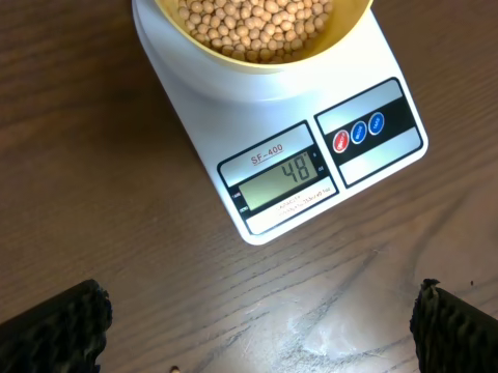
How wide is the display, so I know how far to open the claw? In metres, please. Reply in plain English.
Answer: The breadth of the display is about 0.018 m.
